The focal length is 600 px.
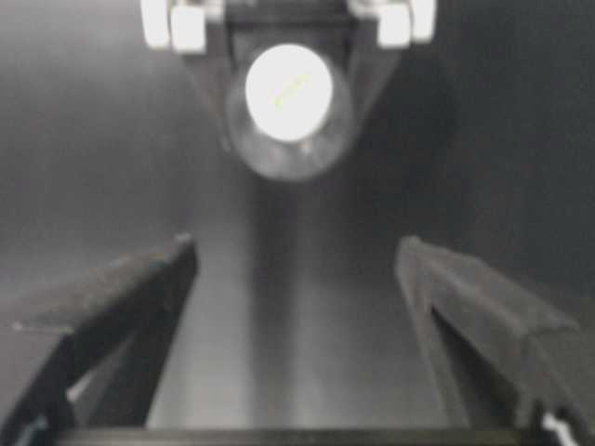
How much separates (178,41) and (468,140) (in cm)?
21.4

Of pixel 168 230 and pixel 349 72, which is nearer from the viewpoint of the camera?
pixel 349 72

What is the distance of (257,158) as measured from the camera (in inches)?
12.08

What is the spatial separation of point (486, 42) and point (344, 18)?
141 millimetres

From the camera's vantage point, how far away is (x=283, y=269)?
43.3cm

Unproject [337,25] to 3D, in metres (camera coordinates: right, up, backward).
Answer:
(0.024, 0.112, -0.328)

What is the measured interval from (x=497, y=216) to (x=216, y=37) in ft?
0.765

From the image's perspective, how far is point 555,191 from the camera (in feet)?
1.390

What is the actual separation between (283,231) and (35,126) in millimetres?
191

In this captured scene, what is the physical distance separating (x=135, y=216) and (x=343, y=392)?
7.73 inches

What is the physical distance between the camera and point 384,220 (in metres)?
0.429

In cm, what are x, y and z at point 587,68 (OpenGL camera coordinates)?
(20.2, 11.3, -41.6)

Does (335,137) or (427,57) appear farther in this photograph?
(427,57)

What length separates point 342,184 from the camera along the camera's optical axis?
42.7 cm

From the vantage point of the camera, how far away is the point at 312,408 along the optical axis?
439 millimetres

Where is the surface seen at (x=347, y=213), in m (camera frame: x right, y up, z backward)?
(0.038, 0.013, -0.429)

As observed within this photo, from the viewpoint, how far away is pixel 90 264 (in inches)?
17.17

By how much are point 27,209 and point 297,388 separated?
0.768ft

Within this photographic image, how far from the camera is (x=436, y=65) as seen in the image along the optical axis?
1.372 ft

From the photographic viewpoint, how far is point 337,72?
305mm

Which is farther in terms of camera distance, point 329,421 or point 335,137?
point 329,421
